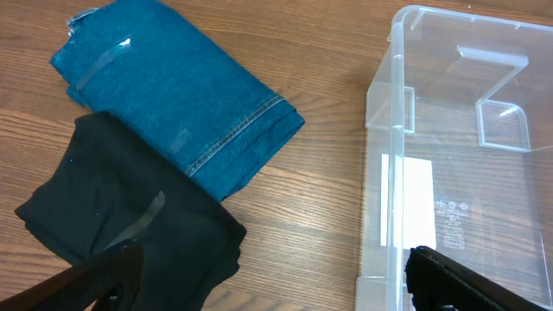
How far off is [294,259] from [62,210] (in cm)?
27.2

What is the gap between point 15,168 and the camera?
0.362 meters

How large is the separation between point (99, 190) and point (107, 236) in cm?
5.2

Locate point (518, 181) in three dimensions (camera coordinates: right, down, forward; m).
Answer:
(0.340, 0.036, 0.393)

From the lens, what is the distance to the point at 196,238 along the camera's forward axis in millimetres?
296

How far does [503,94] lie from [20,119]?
0.687 meters

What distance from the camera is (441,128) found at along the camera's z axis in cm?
41.3

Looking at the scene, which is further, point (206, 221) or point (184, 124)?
point (184, 124)

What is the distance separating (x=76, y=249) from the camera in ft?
0.993

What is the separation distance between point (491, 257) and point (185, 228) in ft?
1.253

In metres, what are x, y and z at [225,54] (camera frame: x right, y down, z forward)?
(-0.074, -0.142, 0.392)

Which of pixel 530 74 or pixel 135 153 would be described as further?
pixel 530 74

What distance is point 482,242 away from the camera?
1.192ft

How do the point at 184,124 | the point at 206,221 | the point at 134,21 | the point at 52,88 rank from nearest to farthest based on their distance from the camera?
the point at 206,221 < the point at 184,124 < the point at 134,21 < the point at 52,88

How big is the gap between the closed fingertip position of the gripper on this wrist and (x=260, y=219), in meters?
0.270

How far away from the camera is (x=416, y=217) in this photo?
36.9 centimetres

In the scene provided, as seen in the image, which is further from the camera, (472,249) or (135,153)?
(472,249)

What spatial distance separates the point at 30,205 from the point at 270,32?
39.6 cm

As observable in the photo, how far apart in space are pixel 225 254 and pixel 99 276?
24.0cm

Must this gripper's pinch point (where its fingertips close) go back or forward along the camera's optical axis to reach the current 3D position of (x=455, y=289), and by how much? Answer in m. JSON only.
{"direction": "back", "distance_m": 0.024}

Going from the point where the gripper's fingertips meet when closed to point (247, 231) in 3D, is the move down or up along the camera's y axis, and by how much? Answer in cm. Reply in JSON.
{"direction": "down", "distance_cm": 6.1}

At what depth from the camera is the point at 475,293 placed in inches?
2.55

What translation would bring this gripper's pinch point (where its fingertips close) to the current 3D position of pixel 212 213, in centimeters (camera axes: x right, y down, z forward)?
(-7.1, 3.0, 21.4)

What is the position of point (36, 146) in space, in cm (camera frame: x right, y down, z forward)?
(-32.4, -1.3, 37.3)

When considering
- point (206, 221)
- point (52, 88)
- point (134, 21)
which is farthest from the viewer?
point (52, 88)

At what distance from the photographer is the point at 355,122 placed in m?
0.411

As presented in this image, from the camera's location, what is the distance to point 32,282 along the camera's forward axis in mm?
323
